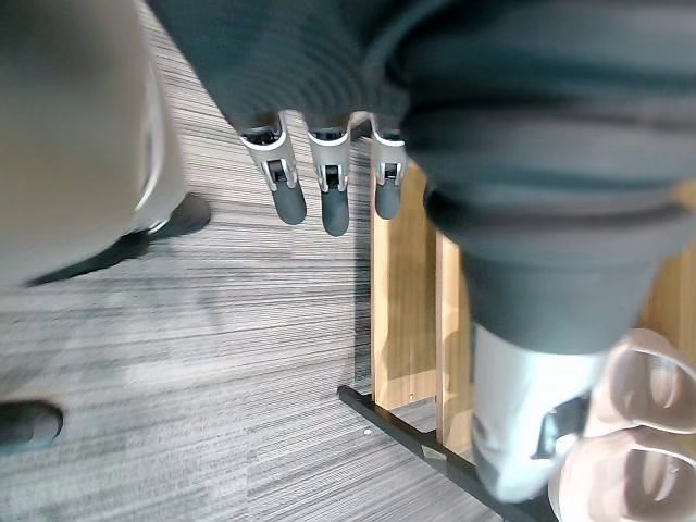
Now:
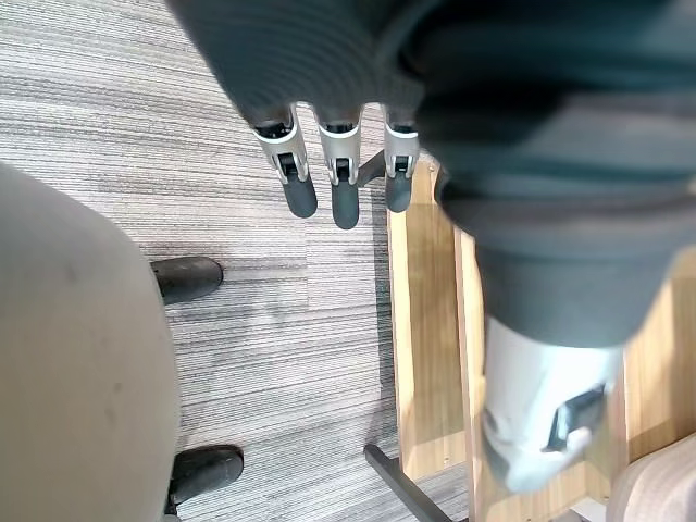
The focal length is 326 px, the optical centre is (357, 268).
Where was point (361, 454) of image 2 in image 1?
[335, 394]
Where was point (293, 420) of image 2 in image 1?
[273, 359]
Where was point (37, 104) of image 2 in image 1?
hidden
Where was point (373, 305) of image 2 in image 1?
[351, 258]
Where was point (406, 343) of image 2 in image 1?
[382, 289]
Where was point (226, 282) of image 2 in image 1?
[214, 222]
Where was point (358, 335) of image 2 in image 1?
[336, 285]
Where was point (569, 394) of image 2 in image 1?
on the gripper
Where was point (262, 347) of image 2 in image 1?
[247, 288]
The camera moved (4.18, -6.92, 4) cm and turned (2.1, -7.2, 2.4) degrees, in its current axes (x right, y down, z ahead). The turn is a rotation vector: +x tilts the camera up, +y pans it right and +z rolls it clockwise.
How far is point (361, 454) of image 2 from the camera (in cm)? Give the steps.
Same point in image 1: (335, 394)
Lens distortion: small
With the camera's turn undone = (335, 394) rotated by (-2.1, 7.2, -2.4) degrees = (382, 408)
Parallax in y = 408 - 454 = -46 px
Pixels from centre = 408 - 268 = 140 px
Depth = (focal length · move down - pixels from centre · move ahead) / parallax = (326 · (-6.92) - 140 · 4) / (-46) = (-2255.92 - 560) / (-46) = -2815.92 / (-46) = 61.2 cm
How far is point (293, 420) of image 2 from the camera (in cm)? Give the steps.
Same point in image 1: (273, 359)
Lens distortion: small
With the camera's turn undone = (273, 359) rotated by (-2.1, 7.2, -2.4) degrees = (319, 372)
Parallax in y = 372 - 420 = -48 px
Pixels from centre = 372 - 268 = 104 px
Depth = (focal length · move down - pixels from centre · move ahead) / parallax = (326 · (-6.92) - 104 · 4) / (-48) = (-2255.92 - 416) / (-48) = -2671.92 / (-48) = 55.7 cm
